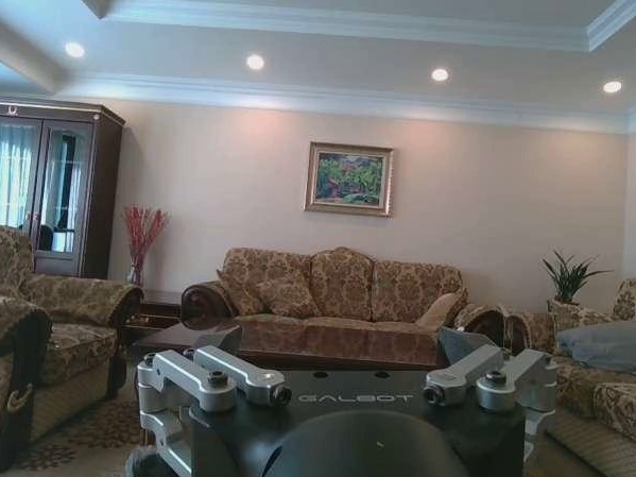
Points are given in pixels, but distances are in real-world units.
Straight-line distance, the spot at pixel (469, 143) to the spot at pixel (585, 266): 1.47 meters.
Of the spot at pixel (471, 186) and the spot at pixel (478, 35), the camera is farther from the spot at pixel (471, 186).
In camera coordinates, the spot at pixel (14, 26) has a depth of 3.22 meters.
Of the spot at pixel (585, 266) and the spot at pixel (307, 20), the one with the larger depth is the spot at pixel (585, 266).
The spot at pixel (469, 143) sits 3.92 meters from the camera.
